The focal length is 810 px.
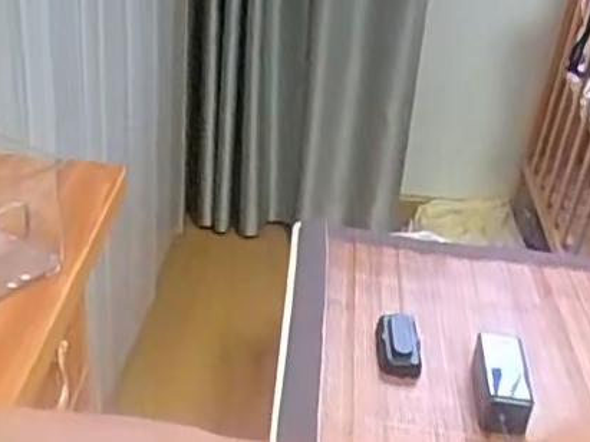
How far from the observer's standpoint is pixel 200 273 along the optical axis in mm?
1779

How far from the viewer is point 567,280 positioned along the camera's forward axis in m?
1.194

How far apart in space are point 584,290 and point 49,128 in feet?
2.546

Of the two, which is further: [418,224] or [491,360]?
[418,224]

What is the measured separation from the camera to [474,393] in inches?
36.45

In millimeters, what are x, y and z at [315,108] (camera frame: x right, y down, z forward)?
(54, -301, 2175)

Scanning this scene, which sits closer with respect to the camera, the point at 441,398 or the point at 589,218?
the point at 441,398

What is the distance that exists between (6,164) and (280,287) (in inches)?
54.27

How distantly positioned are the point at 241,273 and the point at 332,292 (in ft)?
2.559

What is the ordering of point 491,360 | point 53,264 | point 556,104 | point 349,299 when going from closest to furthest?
point 53,264 → point 491,360 → point 349,299 → point 556,104

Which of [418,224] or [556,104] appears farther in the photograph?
[418,224]

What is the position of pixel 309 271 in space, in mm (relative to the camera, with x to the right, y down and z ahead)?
(22, 77, 1231)

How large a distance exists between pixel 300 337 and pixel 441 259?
243 mm

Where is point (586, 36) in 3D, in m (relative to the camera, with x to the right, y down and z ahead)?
(0.551, -0.349, 1.539)

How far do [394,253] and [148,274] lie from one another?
1.881ft

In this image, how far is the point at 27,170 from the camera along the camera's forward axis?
0.628 metres

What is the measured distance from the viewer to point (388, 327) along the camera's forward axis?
40.47 inches

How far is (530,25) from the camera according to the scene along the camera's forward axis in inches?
84.48

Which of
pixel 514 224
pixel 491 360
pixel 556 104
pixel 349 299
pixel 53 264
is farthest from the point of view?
pixel 514 224

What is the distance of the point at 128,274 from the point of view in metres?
1.549

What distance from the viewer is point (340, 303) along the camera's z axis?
1148 millimetres

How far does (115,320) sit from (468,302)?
0.715 metres

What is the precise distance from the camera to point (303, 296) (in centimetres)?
120.9
